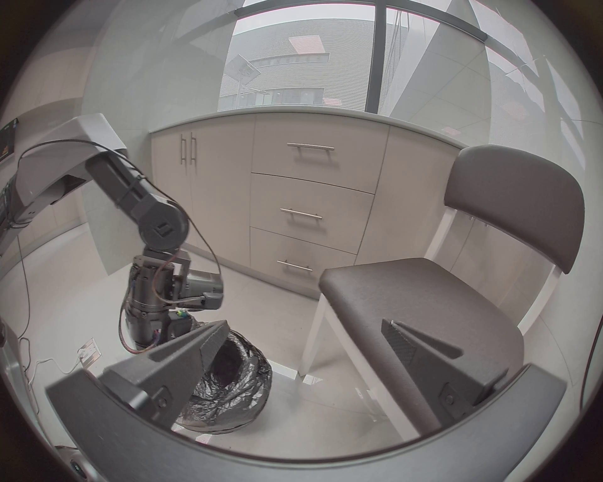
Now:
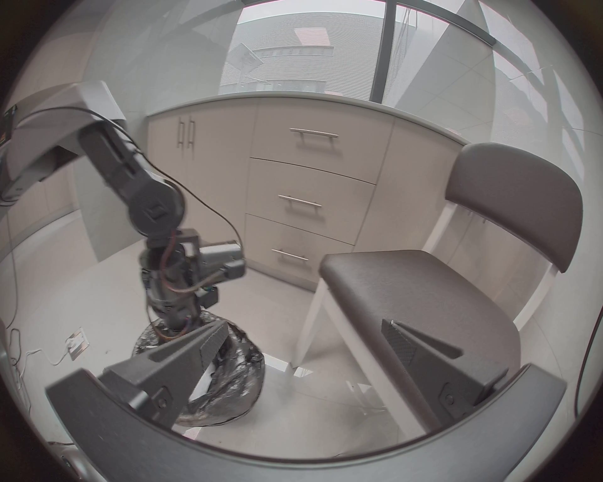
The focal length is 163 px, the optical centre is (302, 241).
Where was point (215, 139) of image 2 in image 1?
[216, 155]
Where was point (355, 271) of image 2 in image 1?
[352, 286]
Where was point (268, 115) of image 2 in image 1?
[266, 131]
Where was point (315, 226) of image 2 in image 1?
[317, 237]
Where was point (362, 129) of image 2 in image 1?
[358, 140]
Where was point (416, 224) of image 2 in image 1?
[417, 230]
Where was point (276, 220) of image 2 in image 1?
[279, 233]
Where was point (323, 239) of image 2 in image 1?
[326, 250]
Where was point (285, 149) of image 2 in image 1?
[284, 164]
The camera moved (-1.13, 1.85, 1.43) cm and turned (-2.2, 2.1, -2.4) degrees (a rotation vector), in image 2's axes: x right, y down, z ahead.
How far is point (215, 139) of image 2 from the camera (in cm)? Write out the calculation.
Match in image 1: (216, 155)
Lens distortion: too large to triangulate
Depth ≈ 54.5 cm
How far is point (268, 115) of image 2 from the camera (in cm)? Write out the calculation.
Match in image 1: (266, 131)
Lens distortion: too large to triangulate
Depth ≈ 46.0 cm
